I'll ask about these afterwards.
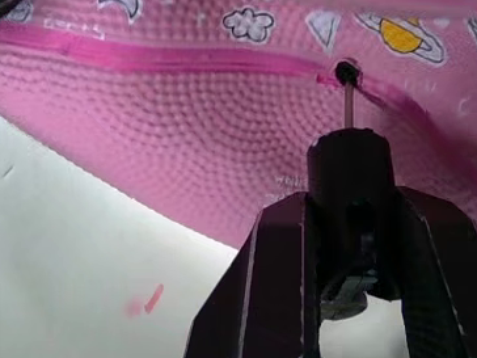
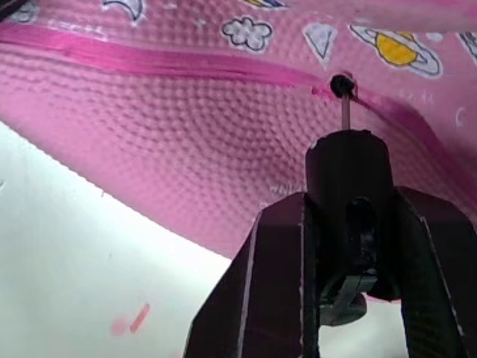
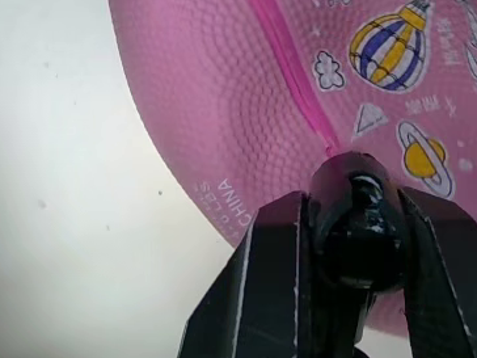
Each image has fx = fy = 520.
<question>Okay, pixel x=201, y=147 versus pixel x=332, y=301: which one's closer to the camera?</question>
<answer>pixel x=332, y=301</answer>
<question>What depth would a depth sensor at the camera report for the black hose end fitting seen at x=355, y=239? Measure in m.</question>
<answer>0.080 m</answer>
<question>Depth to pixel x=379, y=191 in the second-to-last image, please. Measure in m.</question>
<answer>0.090 m</answer>
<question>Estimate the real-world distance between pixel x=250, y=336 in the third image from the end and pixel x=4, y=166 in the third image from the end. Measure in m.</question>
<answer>0.233 m</answer>
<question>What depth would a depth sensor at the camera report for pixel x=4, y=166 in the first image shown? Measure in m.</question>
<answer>0.264 m</answer>
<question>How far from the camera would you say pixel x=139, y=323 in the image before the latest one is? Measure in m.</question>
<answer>0.225 m</answer>
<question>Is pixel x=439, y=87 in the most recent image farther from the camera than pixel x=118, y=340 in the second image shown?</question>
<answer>no</answer>
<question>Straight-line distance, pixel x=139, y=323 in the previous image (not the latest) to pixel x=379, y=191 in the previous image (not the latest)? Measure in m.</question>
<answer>0.162 m</answer>
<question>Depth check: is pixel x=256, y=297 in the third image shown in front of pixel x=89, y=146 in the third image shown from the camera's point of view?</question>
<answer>yes</answer>
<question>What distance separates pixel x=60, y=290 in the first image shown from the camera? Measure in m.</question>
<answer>0.248 m</answer>
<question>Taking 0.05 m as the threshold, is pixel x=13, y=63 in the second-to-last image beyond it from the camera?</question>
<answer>yes</answer>
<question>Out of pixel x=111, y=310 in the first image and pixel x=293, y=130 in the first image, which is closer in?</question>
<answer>pixel x=293, y=130 in the first image</answer>
